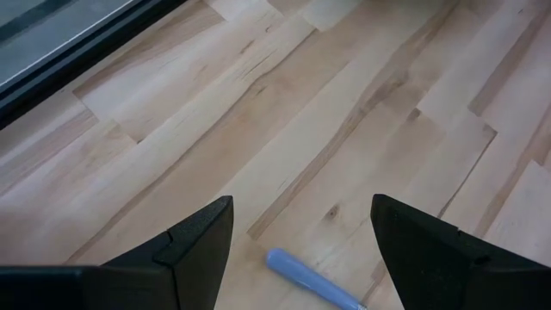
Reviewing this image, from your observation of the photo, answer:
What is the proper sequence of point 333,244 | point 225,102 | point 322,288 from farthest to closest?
point 225,102
point 333,244
point 322,288

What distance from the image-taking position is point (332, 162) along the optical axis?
27.9cm

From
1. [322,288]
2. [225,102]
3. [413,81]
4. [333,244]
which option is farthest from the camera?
[413,81]

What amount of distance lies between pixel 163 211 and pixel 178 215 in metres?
0.014

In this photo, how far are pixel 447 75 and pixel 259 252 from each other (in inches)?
11.46

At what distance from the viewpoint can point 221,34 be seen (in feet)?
1.011

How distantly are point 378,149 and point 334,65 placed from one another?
0.106 meters

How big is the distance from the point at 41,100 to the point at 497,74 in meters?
0.497

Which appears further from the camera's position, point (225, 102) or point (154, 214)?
point (225, 102)

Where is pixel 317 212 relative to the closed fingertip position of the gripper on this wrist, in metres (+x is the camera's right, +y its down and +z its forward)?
(0.027, 0.032, 0.153)

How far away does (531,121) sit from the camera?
318 millimetres

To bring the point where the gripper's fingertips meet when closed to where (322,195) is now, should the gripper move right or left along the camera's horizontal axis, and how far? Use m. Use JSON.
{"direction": "right", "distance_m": 0.033}

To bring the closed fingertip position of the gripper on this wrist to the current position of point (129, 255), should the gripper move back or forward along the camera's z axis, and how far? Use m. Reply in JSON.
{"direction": "back", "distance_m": 0.047}

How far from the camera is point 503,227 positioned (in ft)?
0.909

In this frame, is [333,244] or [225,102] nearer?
[333,244]

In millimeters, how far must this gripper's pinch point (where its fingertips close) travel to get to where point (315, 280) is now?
155

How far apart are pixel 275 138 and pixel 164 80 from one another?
5.05 inches

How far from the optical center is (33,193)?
242 millimetres

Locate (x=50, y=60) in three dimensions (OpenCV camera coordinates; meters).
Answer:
(-0.215, -0.092, 0.261)

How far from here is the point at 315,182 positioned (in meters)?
0.271

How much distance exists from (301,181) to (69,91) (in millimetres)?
244

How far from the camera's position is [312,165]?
27.6 centimetres

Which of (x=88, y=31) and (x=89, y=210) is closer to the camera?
(x=89, y=210)

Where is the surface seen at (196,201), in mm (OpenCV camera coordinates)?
(-74, 40, 254)

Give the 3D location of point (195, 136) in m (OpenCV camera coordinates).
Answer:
(-0.081, -0.021, 0.272)

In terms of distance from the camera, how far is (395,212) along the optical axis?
0.291 feet

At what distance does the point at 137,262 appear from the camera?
5.9 centimetres
